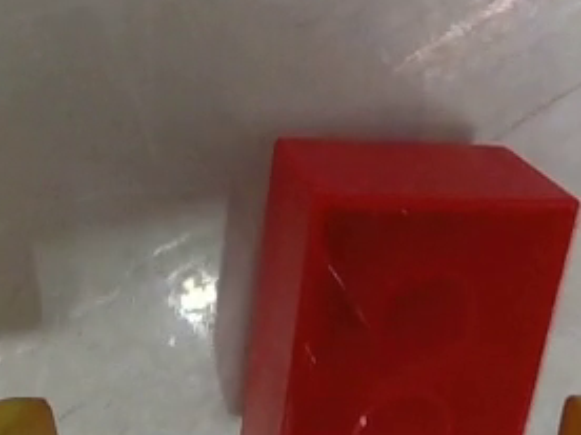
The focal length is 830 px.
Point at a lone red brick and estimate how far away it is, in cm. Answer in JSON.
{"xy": [398, 343], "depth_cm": 9.6}
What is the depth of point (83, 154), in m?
0.10
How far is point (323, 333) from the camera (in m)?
0.09
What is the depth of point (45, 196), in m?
0.10
